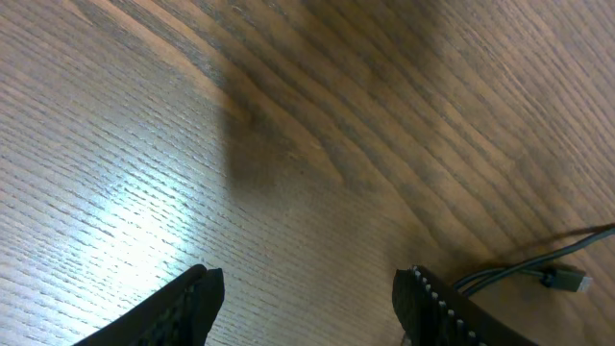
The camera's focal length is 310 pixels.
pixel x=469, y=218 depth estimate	19.6 centimetres
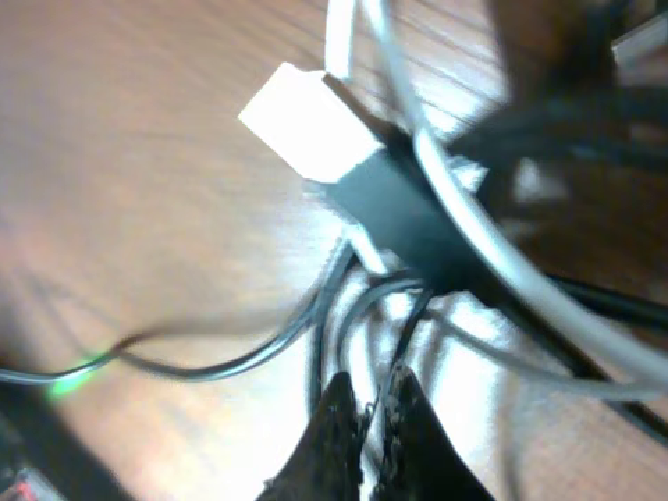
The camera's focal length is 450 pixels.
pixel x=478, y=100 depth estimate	8.4 centimetres
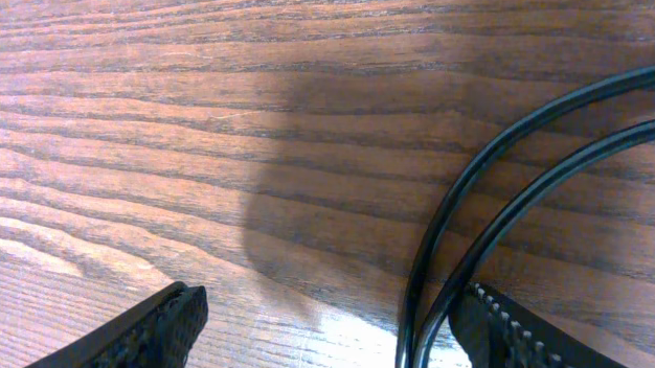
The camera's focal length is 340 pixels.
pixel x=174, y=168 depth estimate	12.9 centimetres
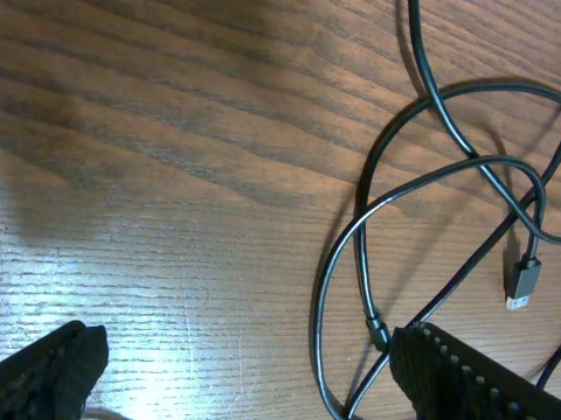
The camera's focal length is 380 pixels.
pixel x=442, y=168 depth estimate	20.9 centimetres
